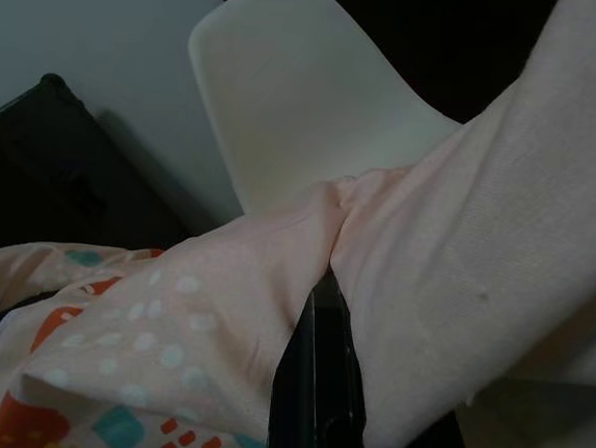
The spot at pixel <381, 297> lies at roughly 3 in from the camera.
In the real scene, the spot at pixel <204, 446> and the spot at pixel <2, 342> are separated by 4 in, point to point.
The z-distance from the camera to the spot at pixel <204, 446> is 5 in.
The camera is separated from the spot at pixel <410, 243> by 3 in.
The camera is separated from the spot at pixel <106, 399> by 4 in.
The distance from the spot at pixel <104, 419> to the spot at pixel <410, 243> is 5 in.
Seen from the camera, the spot at pixel <211, 119> lies at a depth of 29 in.
distance from the spot at pixel <106, 399> to the spot at pixel <211, 119> is roughly 26 in
